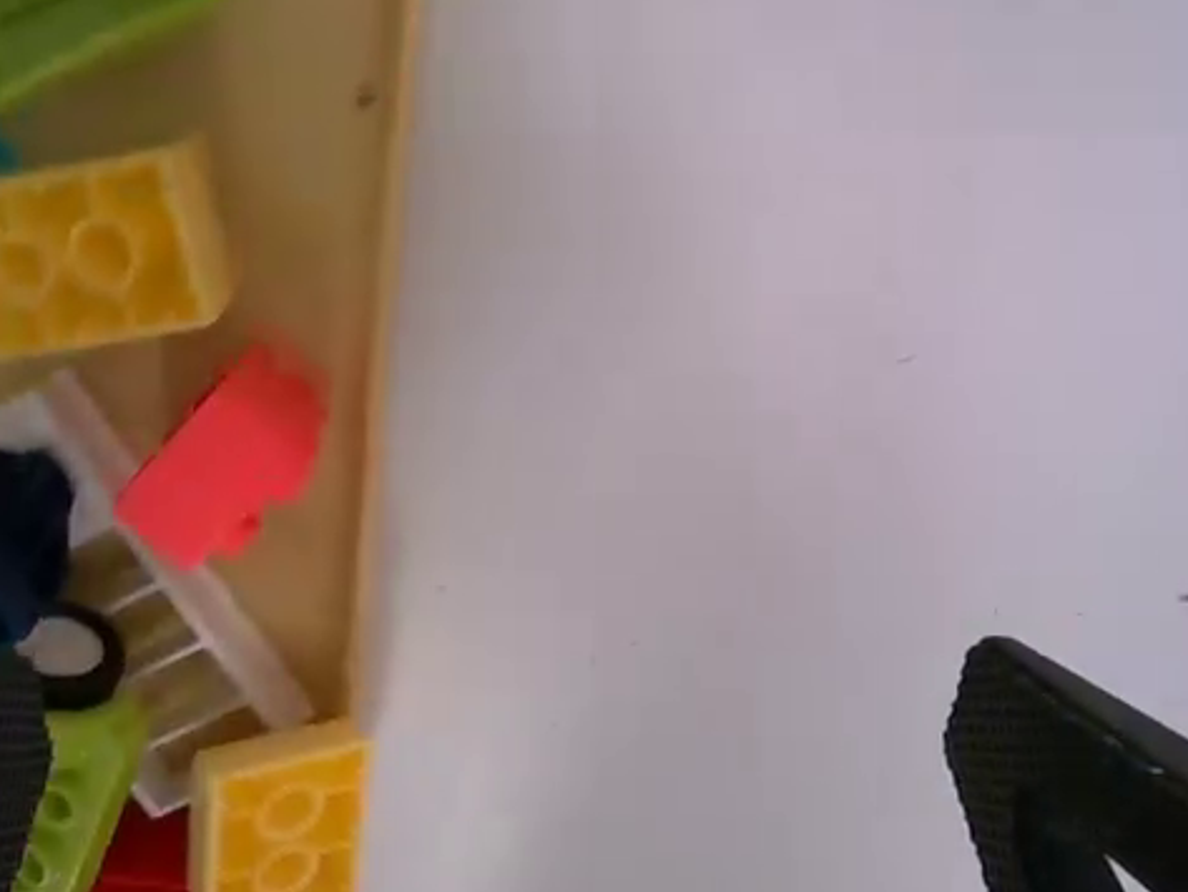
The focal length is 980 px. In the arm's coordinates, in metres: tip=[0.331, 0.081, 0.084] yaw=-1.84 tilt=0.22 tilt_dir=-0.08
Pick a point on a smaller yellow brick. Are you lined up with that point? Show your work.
Smaller yellow brick: pixel (280, 827)
Spot straight below the gripper: (523, 381)
Gap right in the image ~ -0.048 m
Gap up in the image ~ -0.086 m
Image right, in the arm's axes = (cos(yaw), sin(yaw)) = (cos(-1.84), sin(-1.84)) = (-0.266, -0.964)
Image up, in the arm's axes = (-sin(yaw), cos(yaw)) = (0.964, -0.266)
Move = gap right * image right + gap up * image up = -0.048 * (-0.266, -0.964) + (-0.086) * (0.964, -0.266) = (-0.070, 0.069) m
New position = tip + move = (0.331, 0.081) + (-0.070, 0.069) = (0.261, 0.150) m
Distance to move = sqrt((-0.070)**2 + 0.069**2) = 0.098 m
Lined up (within 0.02 m)? 0.098 >= 0.02, so no
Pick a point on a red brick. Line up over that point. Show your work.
Red brick: pixel (229, 456)
Spot straight below the gripper: (523, 381)
Gap right in the image ~ -0.051 m
Gap up in the image ~ -0.005 m
Image right, in the arm's axes = (cos(yaw), sin(yaw)) = (cos(-1.84), sin(-1.84)) = (-0.266, -0.964)
Image up, in the arm's axes = (-sin(yaw), cos(yaw)) = (0.964, -0.266)
Move = gap right * image right + gap up * image up = -0.051 * (-0.266, -0.964) + (-0.005) * (0.964, -0.266) = (0.009, 0.050) m
New position = tip + move = (0.331, 0.081) + (0.009, 0.050) = (0.340, 0.131) m
Distance to move = sqrt(0.009**2 + 0.050**2) = 0.051 m
Lined up before moving (within 0.02 m)? 0.051 >= 0.02, so no
